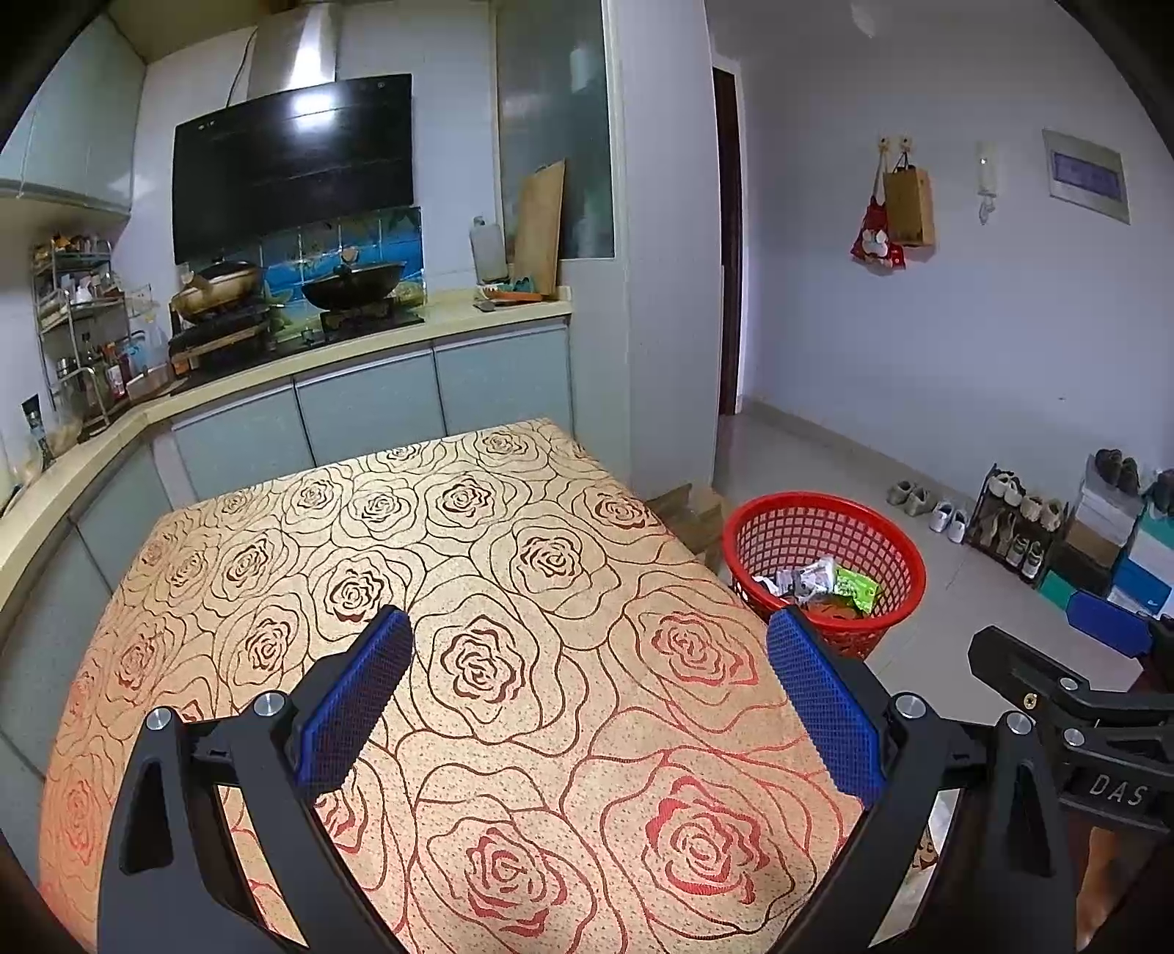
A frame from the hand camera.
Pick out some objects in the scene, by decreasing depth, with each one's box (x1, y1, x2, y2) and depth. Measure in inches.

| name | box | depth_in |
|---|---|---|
| shoe | [886, 480, 916, 507] | 61.1 |
| shoe | [904, 487, 935, 517] | 57.5 |
| shoe | [929, 501, 955, 534] | 54.0 |
| shoe | [947, 510, 969, 544] | 51.6 |
| wooden cutting board | [512, 161, 566, 297] | 45.2 |
| black wok | [302, 262, 406, 311] | 38.8 |
| red plastic basket | [723, 492, 926, 659] | 18.4 |
| green snack wrapper | [834, 567, 880, 616] | 15.2 |

